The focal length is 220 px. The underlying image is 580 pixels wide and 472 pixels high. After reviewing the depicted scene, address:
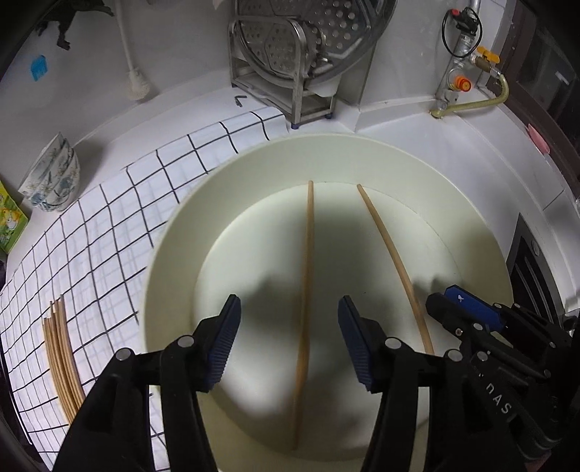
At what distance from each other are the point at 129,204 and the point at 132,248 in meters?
0.07

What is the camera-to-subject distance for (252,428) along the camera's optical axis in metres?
0.12

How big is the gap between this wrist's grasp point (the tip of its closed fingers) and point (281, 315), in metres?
0.04

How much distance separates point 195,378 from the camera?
6.3 cm

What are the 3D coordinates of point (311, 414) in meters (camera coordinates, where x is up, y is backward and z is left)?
(-0.128, -0.129, -0.017)

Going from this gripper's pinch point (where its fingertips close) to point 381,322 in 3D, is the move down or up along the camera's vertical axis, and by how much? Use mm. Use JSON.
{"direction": "down", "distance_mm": 31}

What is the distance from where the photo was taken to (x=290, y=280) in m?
0.18

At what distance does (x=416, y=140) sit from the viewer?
12.75 inches

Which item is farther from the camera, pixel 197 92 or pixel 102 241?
pixel 197 92

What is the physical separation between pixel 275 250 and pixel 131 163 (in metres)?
0.23

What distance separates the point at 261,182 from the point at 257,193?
12mm

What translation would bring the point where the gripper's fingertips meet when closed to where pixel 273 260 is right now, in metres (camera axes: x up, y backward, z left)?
(0.021, -0.053, 0.013)

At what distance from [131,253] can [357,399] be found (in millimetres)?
262

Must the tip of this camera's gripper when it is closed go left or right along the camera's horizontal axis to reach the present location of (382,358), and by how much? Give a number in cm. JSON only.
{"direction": "right", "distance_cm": 3.5}

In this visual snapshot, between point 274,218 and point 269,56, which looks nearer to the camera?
point 274,218

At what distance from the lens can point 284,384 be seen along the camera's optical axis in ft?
0.46

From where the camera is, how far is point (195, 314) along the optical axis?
158mm

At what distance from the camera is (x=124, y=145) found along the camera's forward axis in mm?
287

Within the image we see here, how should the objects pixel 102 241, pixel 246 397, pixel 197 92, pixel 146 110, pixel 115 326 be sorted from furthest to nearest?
pixel 197 92 > pixel 146 110 > pixel 102 241 > pixel 115 326 > pixel 246 397

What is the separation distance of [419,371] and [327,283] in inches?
4.61

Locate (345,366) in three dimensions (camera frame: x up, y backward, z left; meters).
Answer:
(-0.094, -0.148, -0.043)

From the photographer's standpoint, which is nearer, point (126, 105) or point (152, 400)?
point (152, 400)

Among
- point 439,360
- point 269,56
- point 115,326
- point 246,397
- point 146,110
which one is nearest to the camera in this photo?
point 439,360

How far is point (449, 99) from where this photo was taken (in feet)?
1.01

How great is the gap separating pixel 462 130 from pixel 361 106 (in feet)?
1.06

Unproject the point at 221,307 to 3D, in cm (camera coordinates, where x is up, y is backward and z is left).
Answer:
(-5.0, -16.4, 5.3)

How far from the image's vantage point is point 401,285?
0.18m
